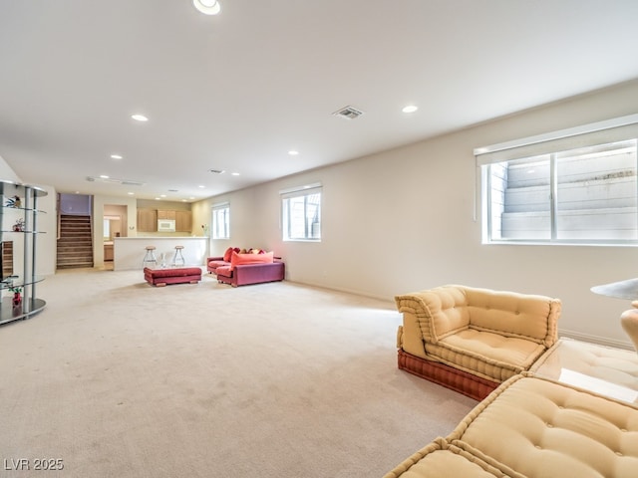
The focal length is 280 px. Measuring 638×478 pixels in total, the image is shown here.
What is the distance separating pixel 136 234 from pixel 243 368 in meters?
11.1

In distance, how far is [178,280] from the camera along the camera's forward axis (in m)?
6.52

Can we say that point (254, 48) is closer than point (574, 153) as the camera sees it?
Yes

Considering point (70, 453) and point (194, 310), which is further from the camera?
point (194, 310)

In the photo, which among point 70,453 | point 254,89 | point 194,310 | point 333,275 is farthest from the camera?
point 333,275

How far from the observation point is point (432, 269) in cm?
423

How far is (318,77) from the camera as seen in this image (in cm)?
268

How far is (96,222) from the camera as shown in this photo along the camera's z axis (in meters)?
10.0

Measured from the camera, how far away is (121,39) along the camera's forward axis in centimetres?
216

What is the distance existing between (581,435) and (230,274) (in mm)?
6066

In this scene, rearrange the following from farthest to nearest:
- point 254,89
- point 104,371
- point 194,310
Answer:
point 194,310 > point 254,89 > point 104,371

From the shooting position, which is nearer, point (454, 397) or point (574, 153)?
point (454, 397)

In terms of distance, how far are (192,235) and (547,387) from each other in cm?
1284

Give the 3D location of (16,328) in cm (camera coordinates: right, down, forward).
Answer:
(-362, 107, 338)

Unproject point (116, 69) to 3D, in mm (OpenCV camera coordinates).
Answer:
(-1825, -1529, 2543)

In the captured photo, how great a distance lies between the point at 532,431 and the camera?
1.08 m

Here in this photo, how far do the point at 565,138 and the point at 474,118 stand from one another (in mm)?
980

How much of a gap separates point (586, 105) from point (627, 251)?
1568 mm

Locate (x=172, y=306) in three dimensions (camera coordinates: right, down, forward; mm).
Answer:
(-2323, 1070, 4496)

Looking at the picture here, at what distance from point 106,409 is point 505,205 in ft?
15.1

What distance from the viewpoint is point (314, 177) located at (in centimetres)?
632

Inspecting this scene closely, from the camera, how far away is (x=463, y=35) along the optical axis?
6.97ft

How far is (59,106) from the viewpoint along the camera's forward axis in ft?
10.6
